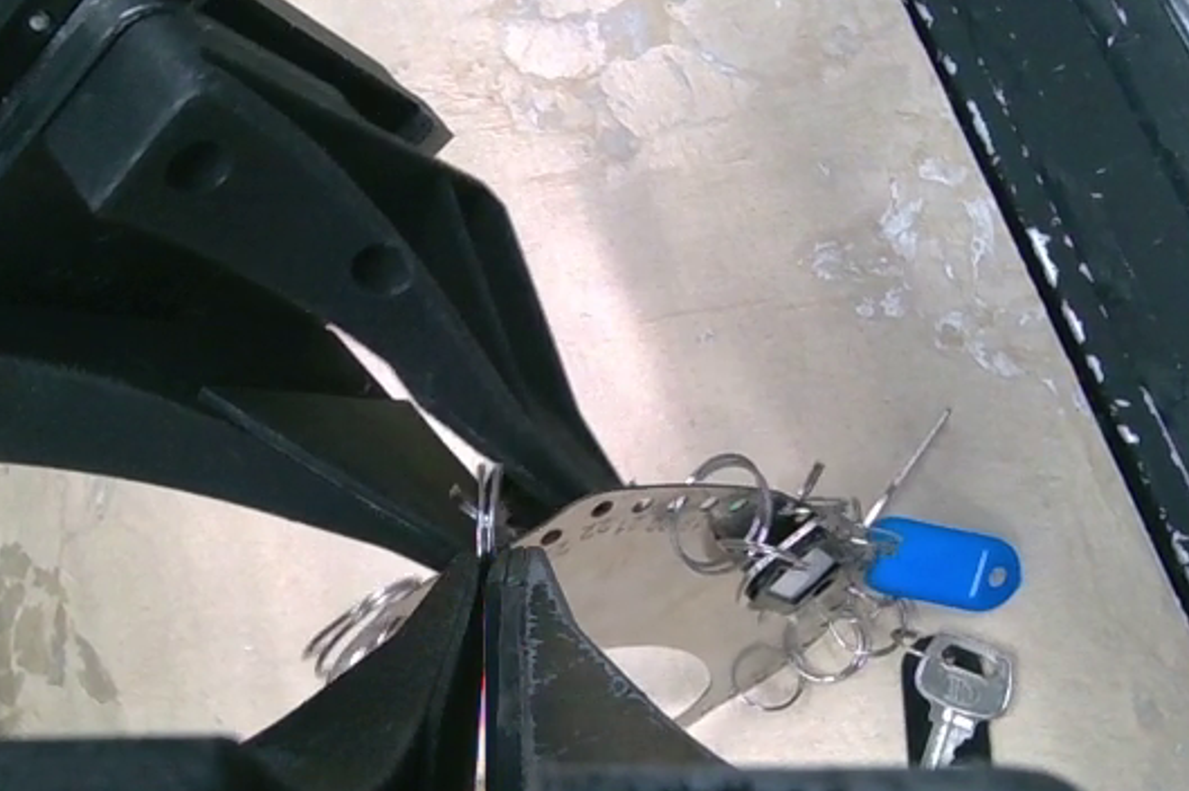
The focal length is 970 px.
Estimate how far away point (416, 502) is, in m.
0.168
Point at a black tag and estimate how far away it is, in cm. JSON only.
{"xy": [913, 726], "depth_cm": 27.4}
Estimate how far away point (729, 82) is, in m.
0.333
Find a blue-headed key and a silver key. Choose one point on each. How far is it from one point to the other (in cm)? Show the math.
Blue-headed key: pixel (954, 569), depth ~ 25.9 cm
Silver key: pixel (965, 695), depth ~ 27.1 cm
Gap in the image plane ~ 3.8 cm
Depth gap = 27.1 - 25.9 = 1.2 cm
Distance = sqrt(gap in the image plane**2 + depth gap**2) = sqrt(3.8**2 + 1.2**2) = 4.0 cm
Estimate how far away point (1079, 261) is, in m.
0.279
